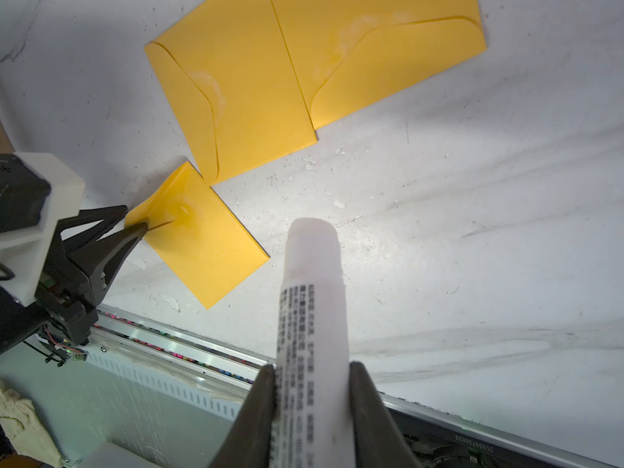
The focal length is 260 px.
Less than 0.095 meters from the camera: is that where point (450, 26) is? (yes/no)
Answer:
no
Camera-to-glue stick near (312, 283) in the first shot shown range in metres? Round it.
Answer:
0.09 meters
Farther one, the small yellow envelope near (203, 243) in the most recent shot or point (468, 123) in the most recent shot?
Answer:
the small yellow envelope near (203, 243) in the most recent shot
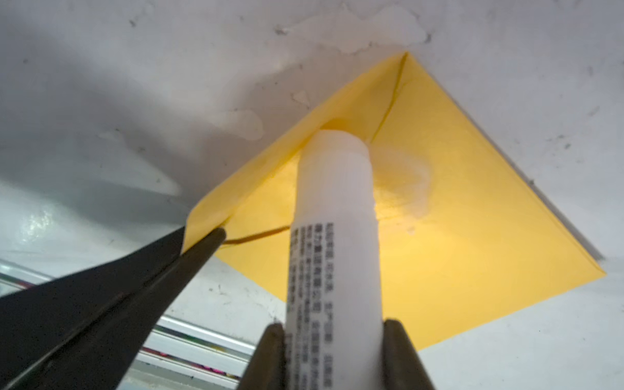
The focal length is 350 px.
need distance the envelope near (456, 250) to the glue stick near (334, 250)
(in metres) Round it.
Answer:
0.07 meters
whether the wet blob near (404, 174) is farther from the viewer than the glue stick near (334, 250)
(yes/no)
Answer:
yes
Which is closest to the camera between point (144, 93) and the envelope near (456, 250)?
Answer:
point (144, 93)
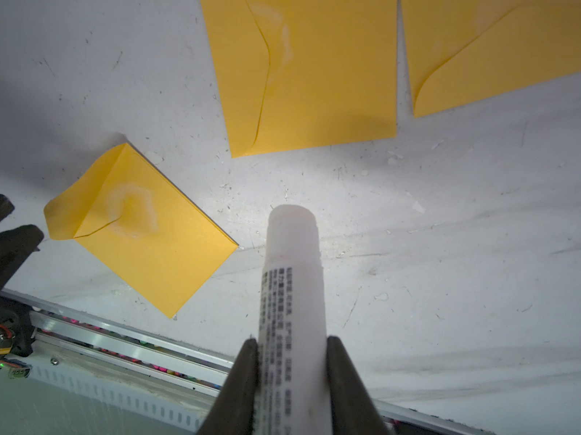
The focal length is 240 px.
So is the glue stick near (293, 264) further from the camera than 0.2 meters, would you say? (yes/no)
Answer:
no
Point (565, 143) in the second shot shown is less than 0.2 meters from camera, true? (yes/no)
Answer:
yes
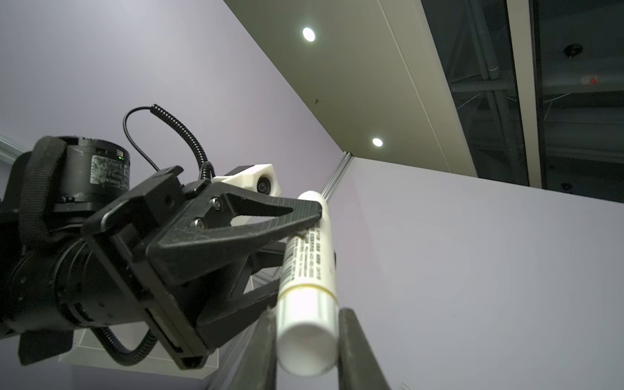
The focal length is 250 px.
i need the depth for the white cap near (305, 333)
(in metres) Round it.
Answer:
0.08 meters
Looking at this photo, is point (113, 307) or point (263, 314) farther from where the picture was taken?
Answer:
point (113, 307)
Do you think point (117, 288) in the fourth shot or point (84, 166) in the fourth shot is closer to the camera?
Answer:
point (117, 288) in the fourth shot
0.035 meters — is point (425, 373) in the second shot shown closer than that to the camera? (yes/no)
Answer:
no
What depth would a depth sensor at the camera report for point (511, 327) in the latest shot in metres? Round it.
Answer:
0.50 meters
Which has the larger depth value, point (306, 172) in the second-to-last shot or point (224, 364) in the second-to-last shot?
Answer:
point (224, 364) in the second-to-last shot
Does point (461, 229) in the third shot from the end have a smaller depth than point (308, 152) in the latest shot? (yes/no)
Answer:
yes
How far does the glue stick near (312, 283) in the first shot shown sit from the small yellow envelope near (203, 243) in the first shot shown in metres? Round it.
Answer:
0.20 meters
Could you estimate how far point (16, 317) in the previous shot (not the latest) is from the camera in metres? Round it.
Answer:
0.26 meters
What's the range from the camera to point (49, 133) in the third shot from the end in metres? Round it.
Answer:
0.12 meters
